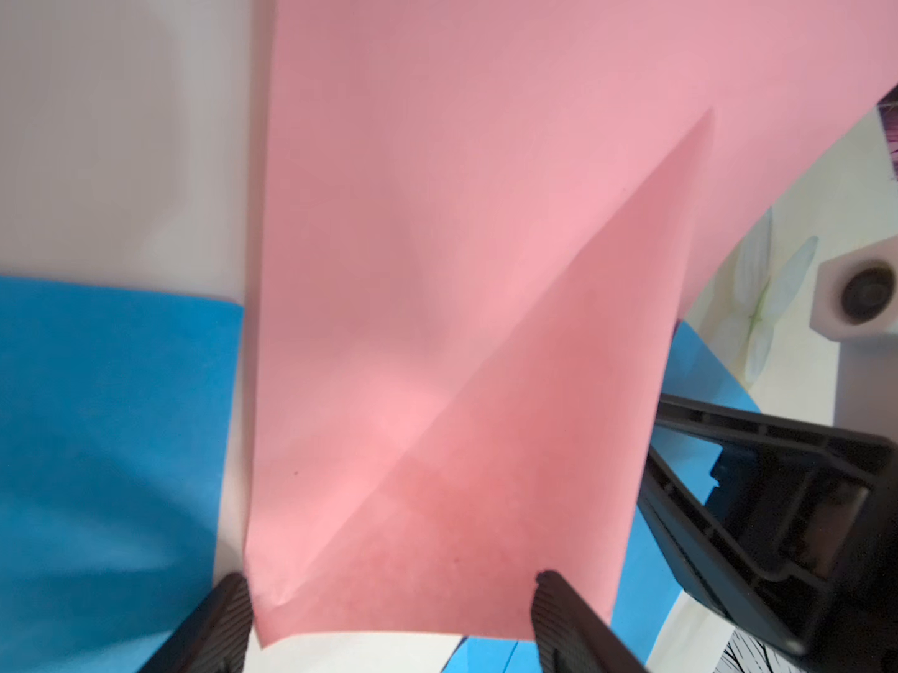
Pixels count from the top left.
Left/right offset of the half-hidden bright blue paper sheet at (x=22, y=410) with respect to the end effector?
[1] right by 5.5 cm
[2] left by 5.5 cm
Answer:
[2] left by 5.5 cm
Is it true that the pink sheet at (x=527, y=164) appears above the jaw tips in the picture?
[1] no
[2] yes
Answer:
[2] yes
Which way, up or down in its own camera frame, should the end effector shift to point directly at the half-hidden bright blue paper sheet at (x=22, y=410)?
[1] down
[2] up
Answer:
[2] up
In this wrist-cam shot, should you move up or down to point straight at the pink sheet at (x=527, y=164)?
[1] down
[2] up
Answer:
[2] up
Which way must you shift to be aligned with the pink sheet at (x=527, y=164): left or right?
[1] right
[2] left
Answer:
[1] right
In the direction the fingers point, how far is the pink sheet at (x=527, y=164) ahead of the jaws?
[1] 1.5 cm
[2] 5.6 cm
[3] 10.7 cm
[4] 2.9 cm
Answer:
[4] 2.9 cm
